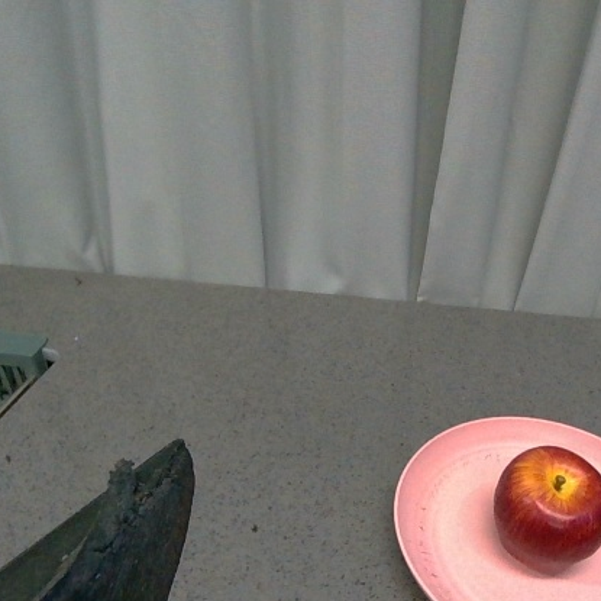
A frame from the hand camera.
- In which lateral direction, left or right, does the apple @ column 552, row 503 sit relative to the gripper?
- right
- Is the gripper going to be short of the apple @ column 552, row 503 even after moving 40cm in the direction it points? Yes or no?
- no
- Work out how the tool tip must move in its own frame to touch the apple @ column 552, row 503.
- 10.7cm right, 20.9cm down, 20.4cm forward
